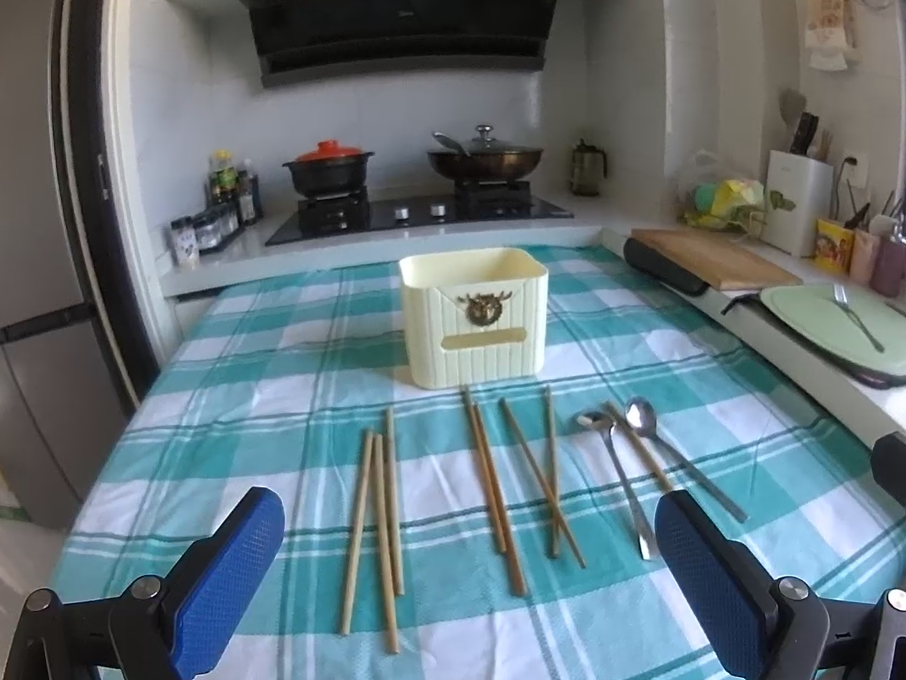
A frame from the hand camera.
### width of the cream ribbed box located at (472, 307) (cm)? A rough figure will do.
16 centimeters.

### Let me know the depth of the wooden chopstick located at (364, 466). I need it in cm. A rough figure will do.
40 centimeters.

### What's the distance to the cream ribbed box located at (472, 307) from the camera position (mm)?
465 millimeters.

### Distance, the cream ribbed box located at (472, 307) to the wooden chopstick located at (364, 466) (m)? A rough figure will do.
0.20 meters.

